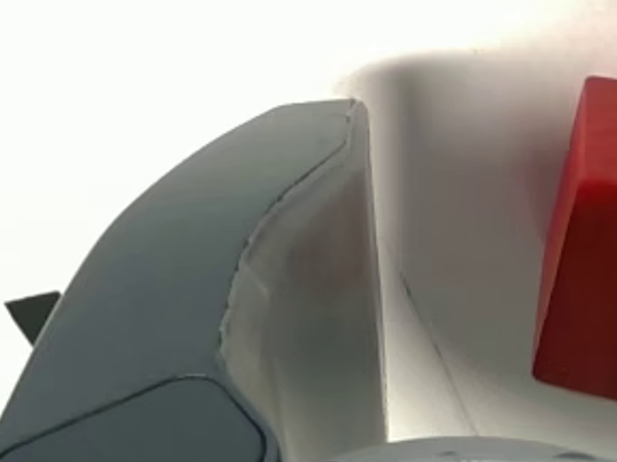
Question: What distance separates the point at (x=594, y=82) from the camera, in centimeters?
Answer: About 14.7 centimeters

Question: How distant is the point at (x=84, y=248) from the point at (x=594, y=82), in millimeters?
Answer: About 129 millimeters

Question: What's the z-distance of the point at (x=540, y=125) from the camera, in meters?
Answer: About 0.158 meters

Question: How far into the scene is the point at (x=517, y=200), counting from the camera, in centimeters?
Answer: About 16.8 centimeters

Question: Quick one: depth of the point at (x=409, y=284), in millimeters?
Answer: About 188 millimeters

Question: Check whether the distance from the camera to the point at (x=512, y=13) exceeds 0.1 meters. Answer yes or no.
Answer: Yes

